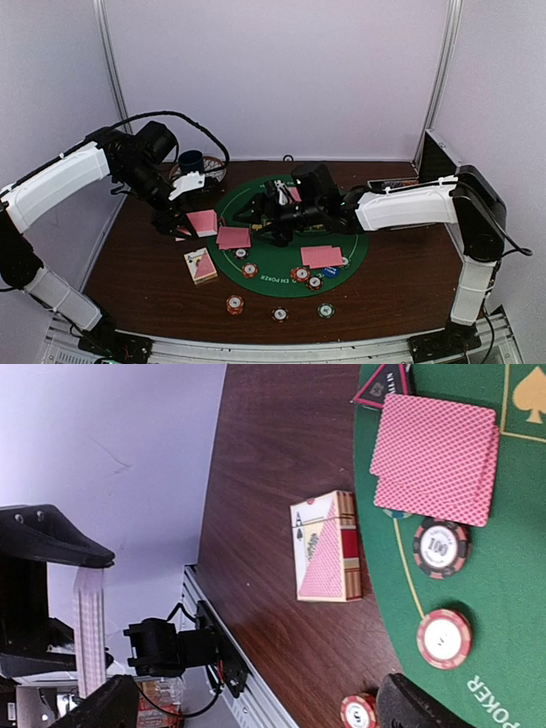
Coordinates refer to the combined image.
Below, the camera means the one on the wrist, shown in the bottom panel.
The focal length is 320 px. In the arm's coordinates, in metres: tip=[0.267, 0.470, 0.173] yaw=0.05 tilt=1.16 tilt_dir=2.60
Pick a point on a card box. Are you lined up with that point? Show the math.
Card box: pixel (327, 547)
Where the gripper would land, going straight down: (462, 629)
Error right in the picture: about -0.115 m
Error up in the picture: about 0.060 m
Picture right, in the arm's axes = (cos(yaw), sin(yaw)) = (cos(0.05), sin(0.05)) = (0.999, 0.050)
Picture up, in the arm's axes = (-sin(yaw), cos(yaw)) = (-0.050, 0.999)
Move = error right * picture right + error up * picture up = -0.115 * (0.999, 0.050) + 0.060 * (-0.050, 0.999) = (-0.118, 0.054) m
New position = tip + move = (0.267, 0.470) + (-0.118, 0.054) = (0.149, 0.524) m
Length of the move = sqrt((-0.118)^2 + 0.054^2) = 0.130 m
Lined up (within 0.02 m)? 0.130 >= 0.02, so no
